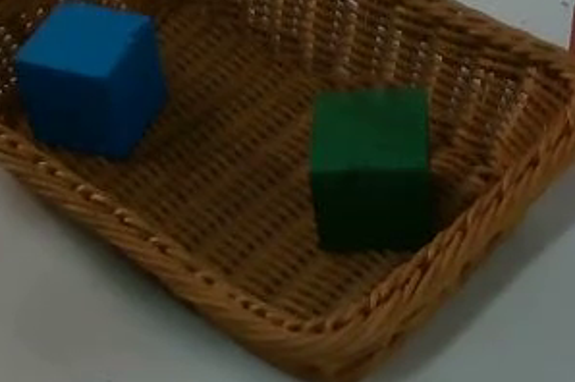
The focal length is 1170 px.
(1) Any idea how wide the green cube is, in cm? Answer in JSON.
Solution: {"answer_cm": 4.7}
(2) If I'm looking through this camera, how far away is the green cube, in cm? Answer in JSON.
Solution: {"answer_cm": 46.9}
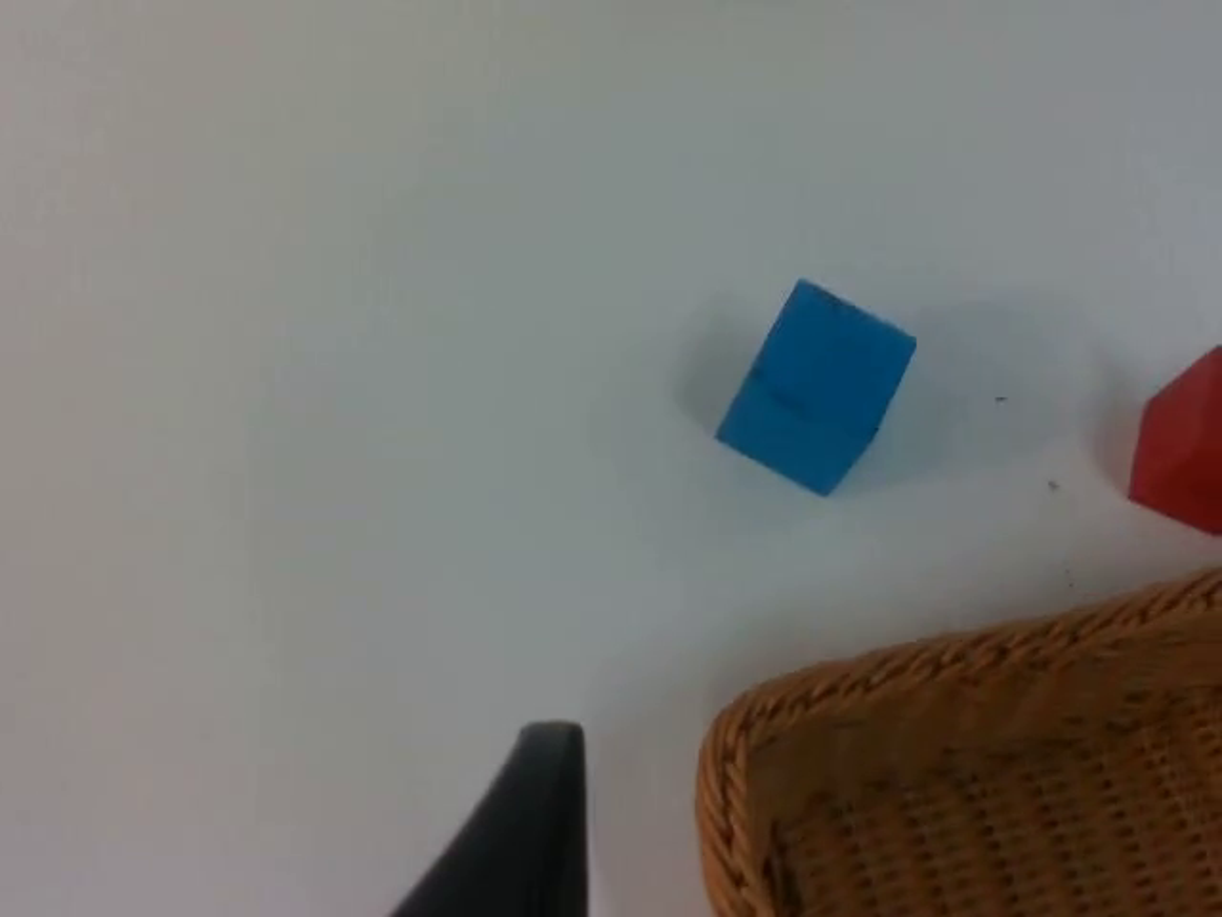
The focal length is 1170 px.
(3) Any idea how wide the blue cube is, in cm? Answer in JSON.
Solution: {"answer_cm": 4.9}
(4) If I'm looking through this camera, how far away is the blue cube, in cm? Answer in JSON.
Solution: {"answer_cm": 41.0}
